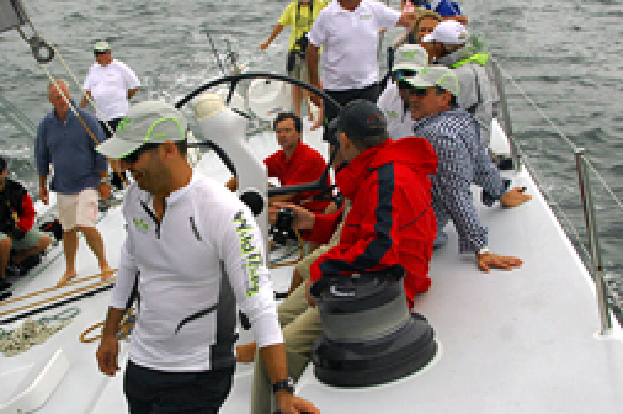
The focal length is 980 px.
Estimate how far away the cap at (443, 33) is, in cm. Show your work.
Endpoints: (424, 36), (465, 43)
True span ≈ 22.8 cm
Span in the image = √((465 − 424)² + (43 − 36)²) = 42 px
Distance from the camera = focal length × true span ÷ span in the image = 980 × 22.8 ÷ 42 = 532.0 cm
